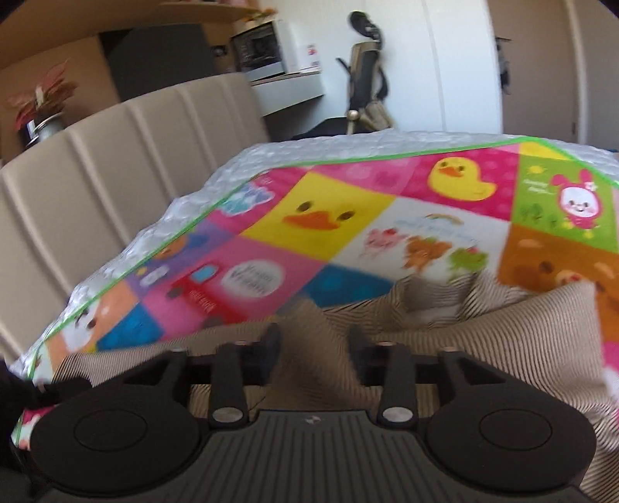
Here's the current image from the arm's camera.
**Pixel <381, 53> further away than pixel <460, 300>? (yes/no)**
yes

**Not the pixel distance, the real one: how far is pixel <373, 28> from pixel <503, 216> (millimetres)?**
approx. 1325 millimetres

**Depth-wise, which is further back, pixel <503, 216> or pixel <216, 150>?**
pixel <216, 150>

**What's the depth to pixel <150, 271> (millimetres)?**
approx. 418 millimetres

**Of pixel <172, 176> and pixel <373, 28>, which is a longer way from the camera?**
pixel <373, 28>

